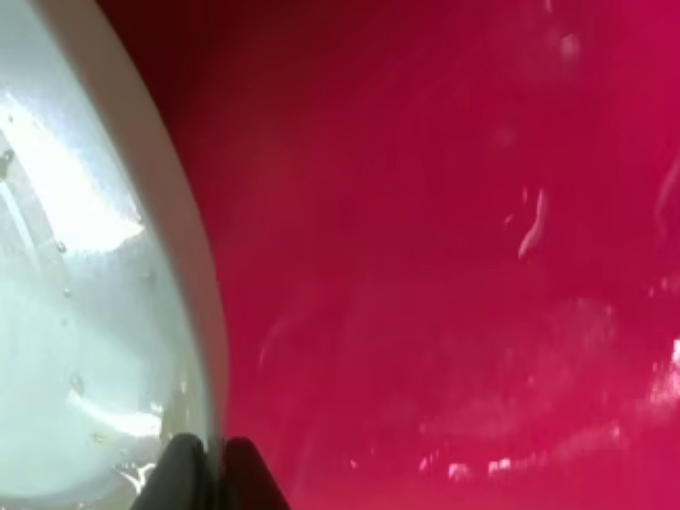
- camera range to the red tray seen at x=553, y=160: 0.095 m.
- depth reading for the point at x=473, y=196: 0.100 m.
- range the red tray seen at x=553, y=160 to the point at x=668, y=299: 0.026 m.
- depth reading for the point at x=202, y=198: 0.109 m.
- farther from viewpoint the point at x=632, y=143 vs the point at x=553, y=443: The point at x=553, y=443.
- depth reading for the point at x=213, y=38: 0.095 m.
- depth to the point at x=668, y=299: 0.102 m.
